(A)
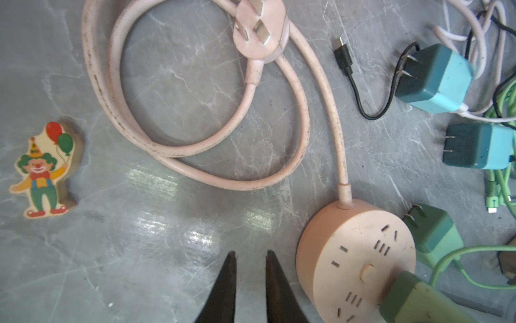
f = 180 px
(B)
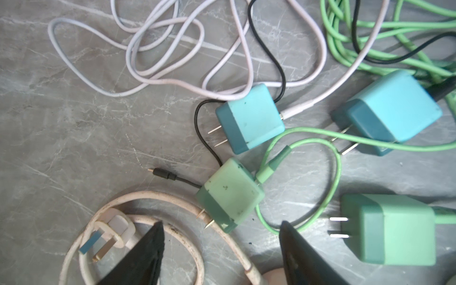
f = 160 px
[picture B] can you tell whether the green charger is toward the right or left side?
Right.

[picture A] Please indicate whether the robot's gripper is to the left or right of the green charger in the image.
Left.

